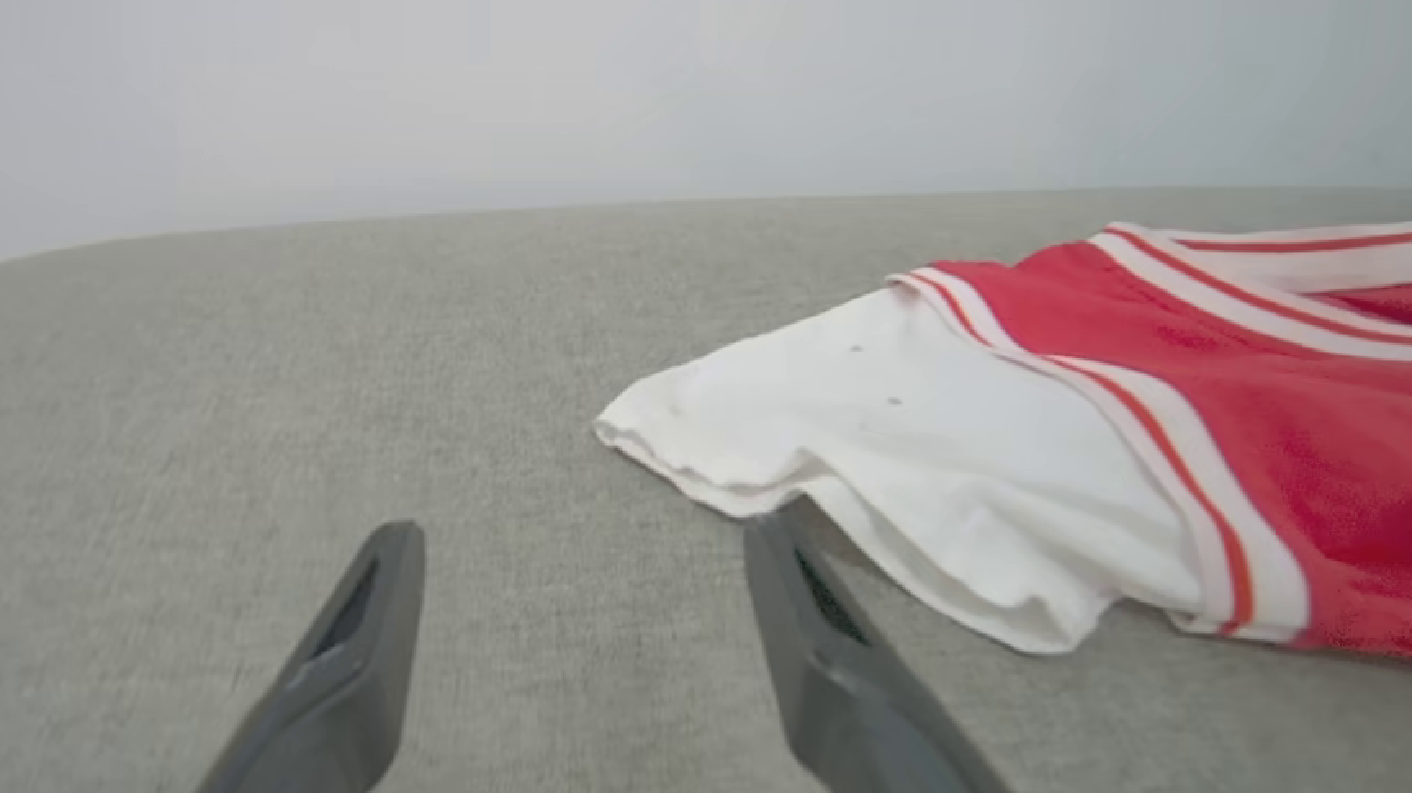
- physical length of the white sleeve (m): 0.134
